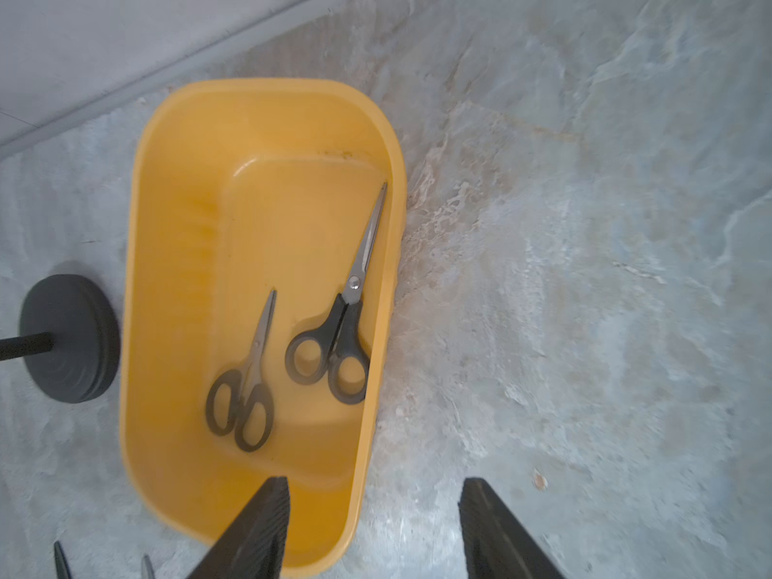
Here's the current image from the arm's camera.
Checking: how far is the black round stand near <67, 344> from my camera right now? 29.4 cm.
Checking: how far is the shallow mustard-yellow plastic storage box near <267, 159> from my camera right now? 24.2 cm.
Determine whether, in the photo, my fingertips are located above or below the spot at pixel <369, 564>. Above.
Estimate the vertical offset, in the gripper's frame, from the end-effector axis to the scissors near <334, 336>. Down 3.3 cm.
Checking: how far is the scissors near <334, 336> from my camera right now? 23.1 cm.
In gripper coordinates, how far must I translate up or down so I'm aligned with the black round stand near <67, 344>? Down 7.2 cm.
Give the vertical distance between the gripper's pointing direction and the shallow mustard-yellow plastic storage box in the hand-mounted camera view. Up 7.1 cm.
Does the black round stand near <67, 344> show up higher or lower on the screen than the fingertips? Higher.
